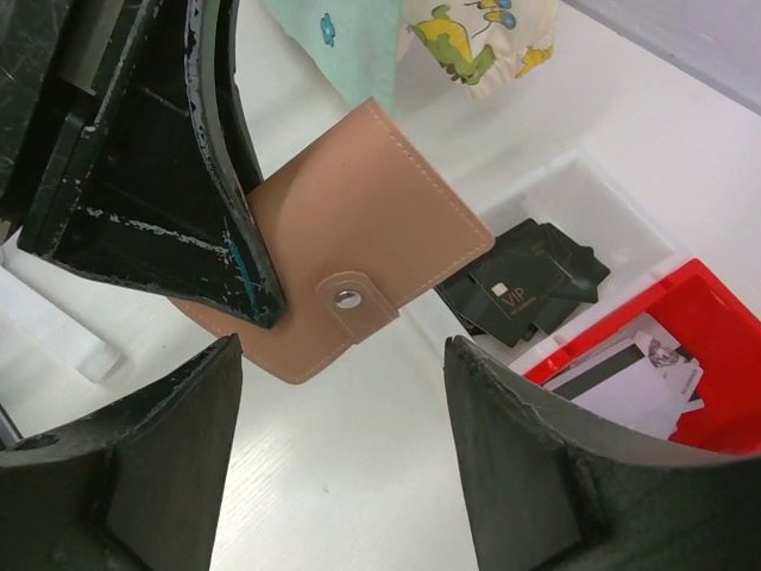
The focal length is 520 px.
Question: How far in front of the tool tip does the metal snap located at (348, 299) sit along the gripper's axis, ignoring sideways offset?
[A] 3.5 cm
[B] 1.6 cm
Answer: A

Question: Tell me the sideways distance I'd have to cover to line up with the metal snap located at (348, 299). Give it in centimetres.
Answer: 0.2 cm to the right

